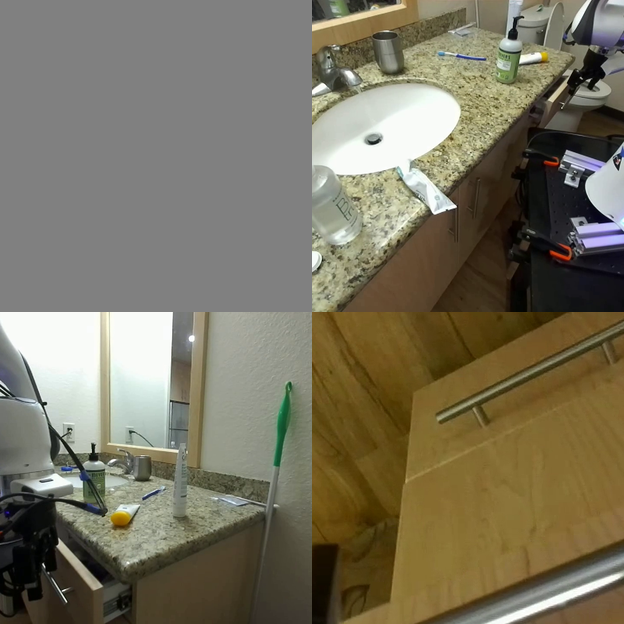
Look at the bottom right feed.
> distance from the spot at pixel [533, 509] to the spot at pixel [455, 528]? In cm, please. Answer in a sentence.
The estimated distance from the spot at pixel [455, 528] to the spot at pixel [533, 509] is 6.2 centimeters.
> Tell me the distance from the viewpoint to the spot at pixel [608, 490]. In cm, please. Answer in a sentence.
Along the camera's viewing axis, the spot at pixel [608, 490] is 39.3 centimeters out.
> please estimate depth for the spot at pixel [514, 476]
In cm, please. Answer in a sentence.
The camera sees the spot at pixel [514, 476] at a depth of 47.2 centimeters.
> does the spot at pixel [455, 528] exceed 30 centimeters in distance from the camera
Return a boolean.
true
> quick q: the spot at pixel [447, 482] under 23 centimeters from the cam? Return a boolean.
false
